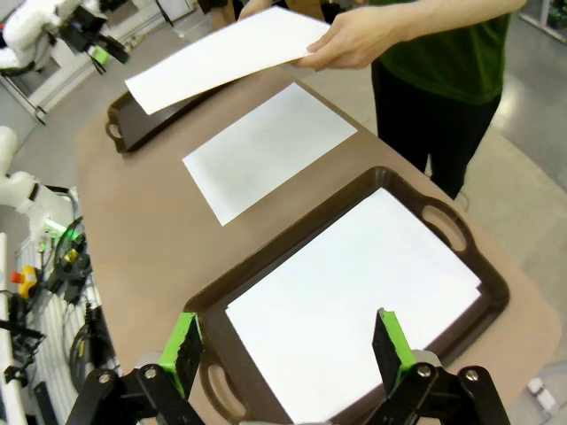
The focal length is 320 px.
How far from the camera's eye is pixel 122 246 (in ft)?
1.922

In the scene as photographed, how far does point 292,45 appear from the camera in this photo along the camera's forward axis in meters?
0.389

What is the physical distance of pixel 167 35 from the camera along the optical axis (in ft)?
10.837

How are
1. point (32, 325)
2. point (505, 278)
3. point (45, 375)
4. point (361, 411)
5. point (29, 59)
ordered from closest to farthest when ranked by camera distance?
point (361, 411), point (505, 278), point (29, 59), point (45, 375), point (32, 325)

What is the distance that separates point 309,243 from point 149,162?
442 millimetres

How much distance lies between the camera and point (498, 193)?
4.162ft

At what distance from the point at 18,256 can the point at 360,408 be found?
1.265m

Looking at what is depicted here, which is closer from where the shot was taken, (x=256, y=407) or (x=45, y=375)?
(x=256, y=407)

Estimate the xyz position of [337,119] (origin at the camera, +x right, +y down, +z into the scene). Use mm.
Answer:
(100, -194, 579)

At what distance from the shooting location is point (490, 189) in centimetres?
129.0

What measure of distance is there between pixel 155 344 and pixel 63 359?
0.473 meters

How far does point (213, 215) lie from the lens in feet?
1.813

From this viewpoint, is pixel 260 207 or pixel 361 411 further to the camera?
pixel 260 207

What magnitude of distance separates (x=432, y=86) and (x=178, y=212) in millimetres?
583

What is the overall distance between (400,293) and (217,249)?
11.61 inches

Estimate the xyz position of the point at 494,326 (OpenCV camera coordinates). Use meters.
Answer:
(0.275, 0.137, 0.341)

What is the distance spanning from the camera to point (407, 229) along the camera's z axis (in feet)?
1.424

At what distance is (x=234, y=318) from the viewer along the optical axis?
446 millimetres

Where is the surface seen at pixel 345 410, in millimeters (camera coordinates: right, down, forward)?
(74, 234, 344)

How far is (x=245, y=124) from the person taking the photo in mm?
644

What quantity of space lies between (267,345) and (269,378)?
0.046 meters

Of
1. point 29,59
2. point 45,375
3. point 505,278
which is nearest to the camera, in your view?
point 505,278

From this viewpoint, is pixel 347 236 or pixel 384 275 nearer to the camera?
pixel 384 275
